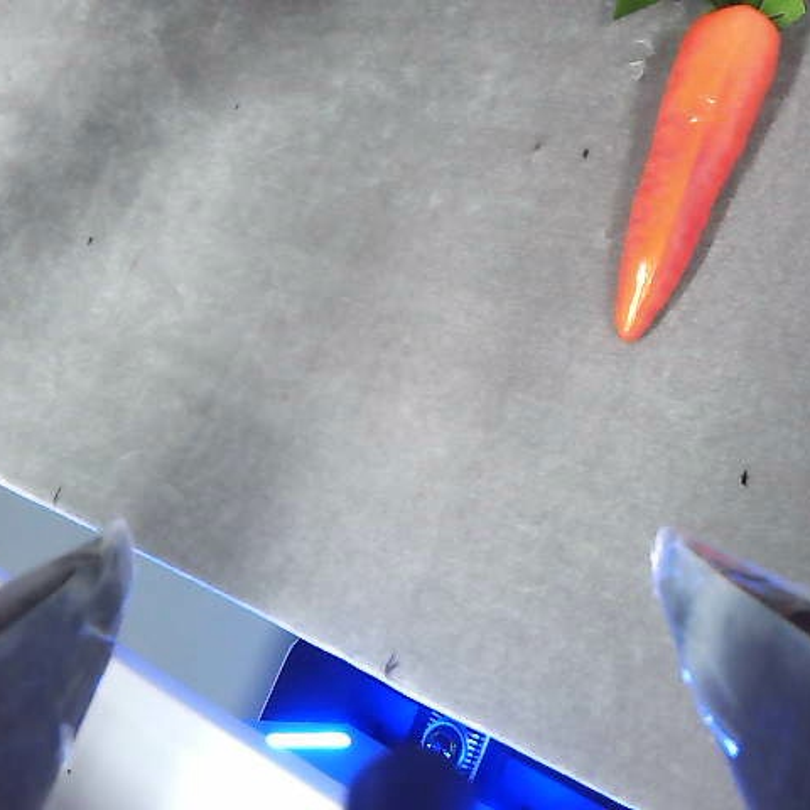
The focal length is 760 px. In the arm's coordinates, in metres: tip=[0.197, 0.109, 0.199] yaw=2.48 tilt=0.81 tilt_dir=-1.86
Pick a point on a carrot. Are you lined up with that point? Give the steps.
Carrot: at (729, 51)
Where the gripper would land if lowered vertically: (566, 635)
Error right in the image: about 0.087 m
Error up in the image: about 0.216 m
Image right, in the arm's axes = (cos(yaw), sin(yaw)) = (cos(2.48), sin(2.48)) = (-0.789, 0.614)
Image up, in the arm's axes = (-sin(yaw), cos(yaw)) = (-0.614, -0.789)
Move = error right * image right + error up * image up = 0.087 * (-0.789, 0.614) + 0.216 * (-0.614, -0.789) = (-0.201, -0.117) m
Target = tip + move = (0.197, 0.109) + (-0.201, -0.117) = (-0.004, -0.008) m
Length of the move = sqrt((-0.201)^2 + (-0.117)^2) = 0.233 m
Lined up (within 0.02 m)? 0.233 >= 0.02, so no
